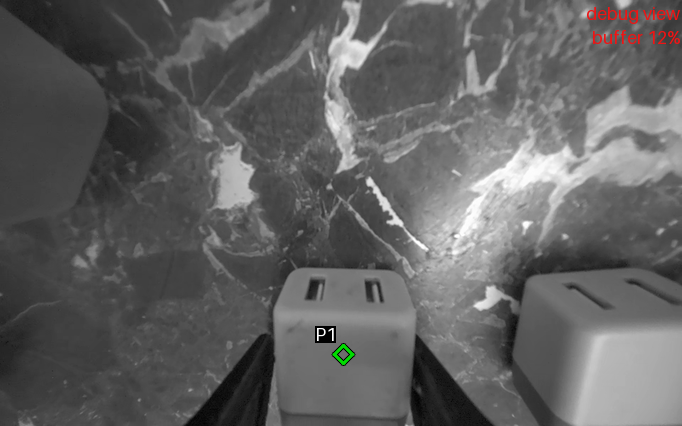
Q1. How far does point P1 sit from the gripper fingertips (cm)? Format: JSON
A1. {"answer_cm": 3.2}

